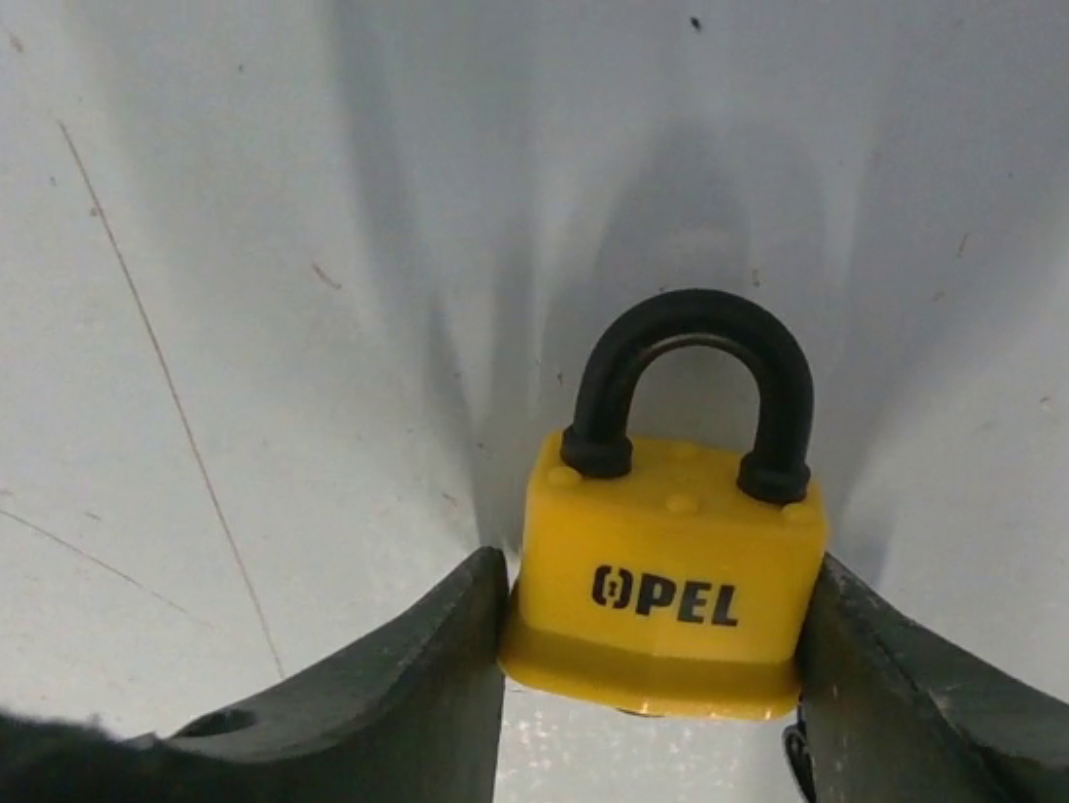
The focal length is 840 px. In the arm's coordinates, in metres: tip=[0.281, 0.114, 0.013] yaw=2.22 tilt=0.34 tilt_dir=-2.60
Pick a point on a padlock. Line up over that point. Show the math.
Padlock: pixel (677, 525)
Going straight down, the gripper lands at: (655, 566)
Gap right in the image ≈ 0.002 m
Gap up in the image ≈ 0.025 m
Image right, in the arm's axes = (cos(yaw), sin(yaw)) = (cos(2.22), sin(2.22)) = (-0.605, 0.797)
Image up, in the arm's axes = (-sin(yaw), cos(yaw)) = (-0.797, -0.605)
Move = gap right × image right + gap up × image up = 0.002 × (-0.605, 0.797) + 0.025 × (-0.797, -0.605) = (-0.021, -0.014) m
Goal = tip + move = (0.281, 0.114) + (-0.021, -0.014) = (0.260, 0.100) m
Length of the move = √((-0.021)² + (-0.014)²) = 0.025 m
Lined up to begin with (within 0.02 m)? 0.025 ≥ 0.02, so no
